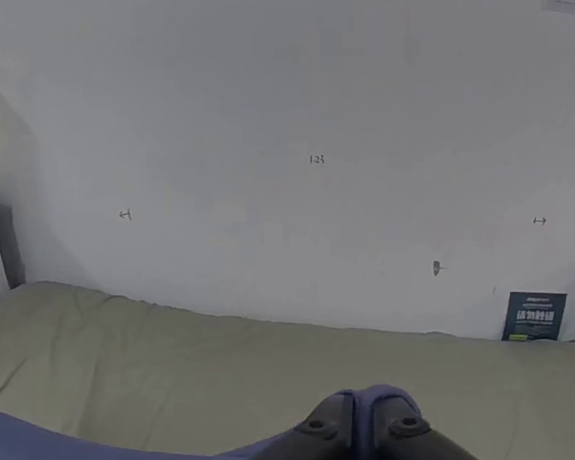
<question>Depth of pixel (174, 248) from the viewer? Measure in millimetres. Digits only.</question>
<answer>1333</answer>
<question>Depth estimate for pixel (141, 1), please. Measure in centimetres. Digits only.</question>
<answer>112.2</answer>
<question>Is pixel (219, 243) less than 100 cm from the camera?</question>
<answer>no</answer>
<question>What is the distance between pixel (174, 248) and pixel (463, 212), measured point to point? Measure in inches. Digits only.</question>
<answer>34.6</answer>
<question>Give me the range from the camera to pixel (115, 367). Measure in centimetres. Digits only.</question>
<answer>100.2</answer>
